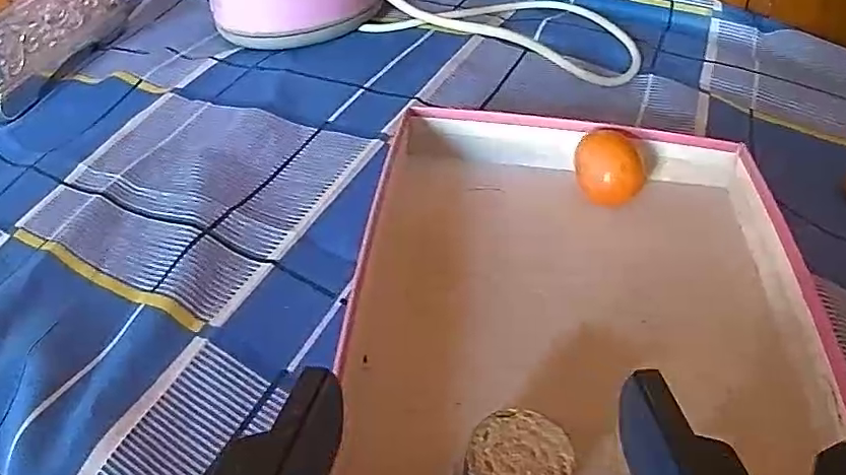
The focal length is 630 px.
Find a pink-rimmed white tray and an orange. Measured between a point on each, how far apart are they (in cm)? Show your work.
Pink-rimmed white tray: pixel (781, 245), depth ≈ 27.2 cm
Orange: pixel (608, 166), depth ≈ 30.7 cm
Offset across the image ≈ 8.8 cm
Depth offset = 30.7 − 27.2 = 3.5 cm
Total distance = √(offset across the image² + depth offset²) = √(8.8² + 3.5²) = 9.5 cm
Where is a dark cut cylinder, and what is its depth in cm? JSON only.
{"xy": [517, 469], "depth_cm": 17.9}
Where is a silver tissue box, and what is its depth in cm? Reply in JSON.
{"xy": [17, 27], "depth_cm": 36.8}
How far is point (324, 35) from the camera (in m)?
0.453
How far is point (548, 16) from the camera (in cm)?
50.6
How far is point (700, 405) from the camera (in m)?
0.231
